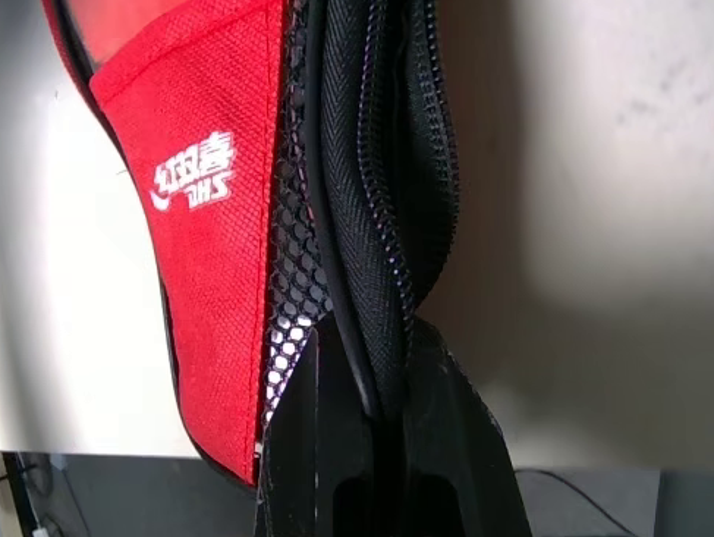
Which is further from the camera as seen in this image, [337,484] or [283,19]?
[283,19]

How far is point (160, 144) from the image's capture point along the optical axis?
0.135 meters

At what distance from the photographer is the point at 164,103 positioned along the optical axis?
132 millimetres

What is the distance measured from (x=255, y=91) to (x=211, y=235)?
0.105 feet

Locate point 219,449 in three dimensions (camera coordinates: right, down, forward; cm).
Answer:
(-3.4, 4.4, 13.7)

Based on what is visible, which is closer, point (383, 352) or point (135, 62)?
point (383, 352)

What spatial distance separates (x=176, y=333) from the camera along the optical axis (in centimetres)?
14.7

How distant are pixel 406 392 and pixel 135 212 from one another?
0.476 feet

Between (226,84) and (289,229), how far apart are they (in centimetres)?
3.4

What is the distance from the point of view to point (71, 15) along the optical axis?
0.610 ft

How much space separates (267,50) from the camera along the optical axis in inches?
4.45

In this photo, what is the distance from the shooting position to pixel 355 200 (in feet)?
0.301

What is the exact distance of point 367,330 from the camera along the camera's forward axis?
9.3cm

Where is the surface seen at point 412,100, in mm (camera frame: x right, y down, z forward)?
(9, -28, 98)

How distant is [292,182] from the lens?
112 millimetres

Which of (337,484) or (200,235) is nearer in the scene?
(337,484)

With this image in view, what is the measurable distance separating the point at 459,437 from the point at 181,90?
0.309 ft
